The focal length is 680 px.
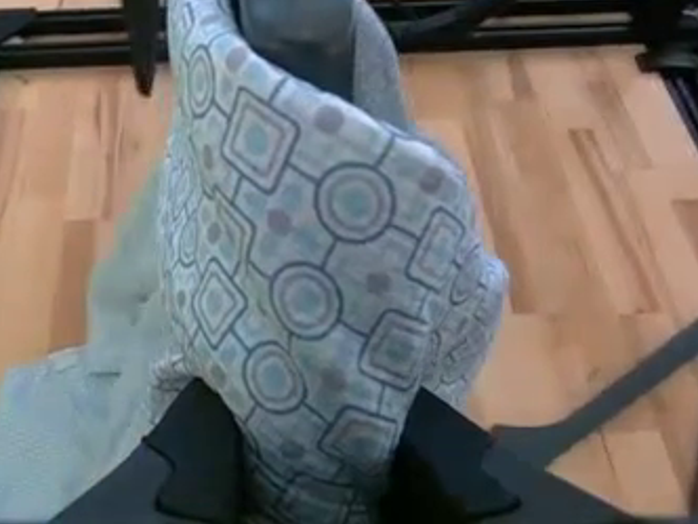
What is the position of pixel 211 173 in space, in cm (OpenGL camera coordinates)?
(-1.7, 1.1, -8.2)

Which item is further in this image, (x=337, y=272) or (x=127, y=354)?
(x=127, y=354)

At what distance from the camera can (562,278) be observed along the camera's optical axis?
64.0 cm

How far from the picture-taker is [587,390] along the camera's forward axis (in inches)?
22.95

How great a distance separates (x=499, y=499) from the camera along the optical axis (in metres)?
0.07

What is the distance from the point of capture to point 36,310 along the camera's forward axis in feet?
1.82

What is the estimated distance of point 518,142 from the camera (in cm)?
72.5

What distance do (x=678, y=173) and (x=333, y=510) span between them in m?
0.72

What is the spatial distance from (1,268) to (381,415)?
0.59m

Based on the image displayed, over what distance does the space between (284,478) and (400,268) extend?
0.093 feet

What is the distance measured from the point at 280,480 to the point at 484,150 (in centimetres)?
66.4

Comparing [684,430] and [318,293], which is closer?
[318,293]

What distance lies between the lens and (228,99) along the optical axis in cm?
7.9

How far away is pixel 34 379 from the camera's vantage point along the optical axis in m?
0.51

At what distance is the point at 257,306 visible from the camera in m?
0.08

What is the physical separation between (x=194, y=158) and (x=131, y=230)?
546 mm

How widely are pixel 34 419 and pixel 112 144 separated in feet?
0.98

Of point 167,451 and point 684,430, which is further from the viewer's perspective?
point 684,430

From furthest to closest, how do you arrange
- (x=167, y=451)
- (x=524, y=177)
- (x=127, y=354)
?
1. (x=524, y=177)
2. (x=127, y=354)
3. (x=167, y=451)

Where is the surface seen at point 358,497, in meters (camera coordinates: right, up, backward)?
(0.001, -0.028, -0.082)

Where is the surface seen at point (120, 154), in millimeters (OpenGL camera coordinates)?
(-229, 108, -659)

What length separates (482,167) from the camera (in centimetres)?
70.2

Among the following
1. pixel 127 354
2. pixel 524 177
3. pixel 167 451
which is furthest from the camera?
pixel 524 177
